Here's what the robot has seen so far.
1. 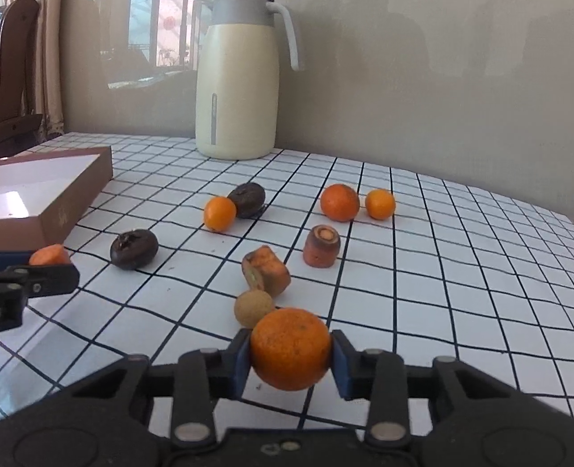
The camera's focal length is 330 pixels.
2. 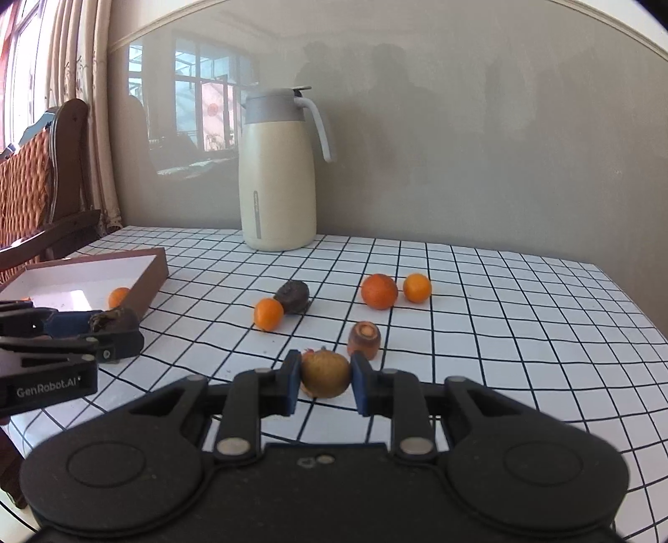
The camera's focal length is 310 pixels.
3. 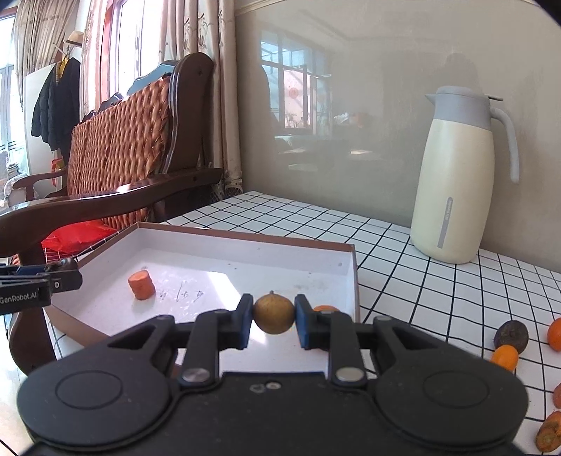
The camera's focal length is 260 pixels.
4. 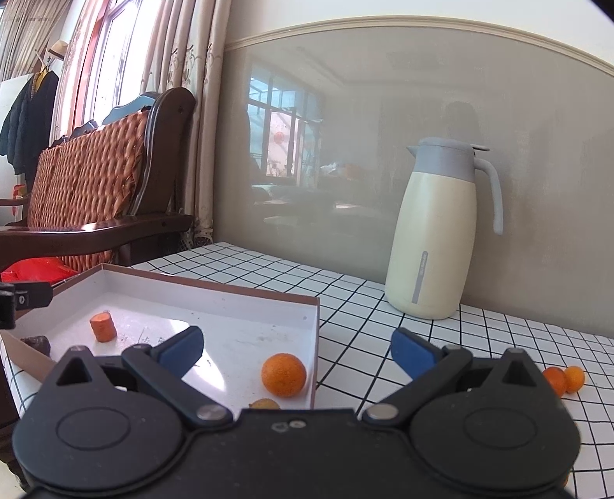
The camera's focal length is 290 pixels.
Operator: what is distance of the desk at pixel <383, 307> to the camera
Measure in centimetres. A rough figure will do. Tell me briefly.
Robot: Somewhere near 45 centimetres.
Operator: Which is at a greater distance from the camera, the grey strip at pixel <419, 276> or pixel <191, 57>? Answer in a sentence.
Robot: I think pixel <191, 57>.
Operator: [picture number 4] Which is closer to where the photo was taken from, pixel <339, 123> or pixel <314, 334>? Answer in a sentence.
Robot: I'd say pixel <314, 334>.
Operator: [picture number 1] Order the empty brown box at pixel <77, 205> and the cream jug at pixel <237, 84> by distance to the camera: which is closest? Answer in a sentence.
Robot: The empty brown box sits closer.
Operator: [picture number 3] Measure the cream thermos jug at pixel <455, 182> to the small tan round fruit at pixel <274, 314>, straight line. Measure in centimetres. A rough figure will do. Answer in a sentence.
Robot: It's about 34 centimetres.
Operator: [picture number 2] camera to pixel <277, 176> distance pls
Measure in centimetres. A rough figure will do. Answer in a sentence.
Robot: It's about 46 centimetres away.
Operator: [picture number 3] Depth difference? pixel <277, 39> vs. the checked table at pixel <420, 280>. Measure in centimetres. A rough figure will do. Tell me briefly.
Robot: 21 centimetres farther.
